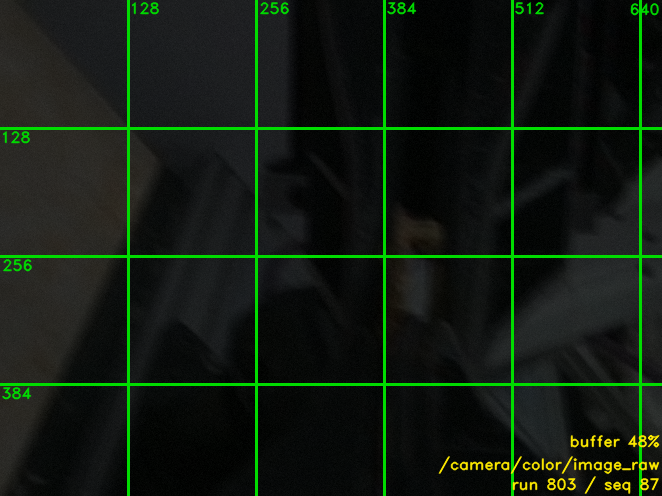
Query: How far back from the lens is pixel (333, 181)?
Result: 22.5 centimeters
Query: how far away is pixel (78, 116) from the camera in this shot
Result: 71.1 centimeters
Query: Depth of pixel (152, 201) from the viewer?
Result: 75.1 centimeters
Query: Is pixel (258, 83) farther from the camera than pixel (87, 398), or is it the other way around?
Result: pixel (258, 83)
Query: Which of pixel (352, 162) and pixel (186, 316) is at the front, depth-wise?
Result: pixel (352, 162)
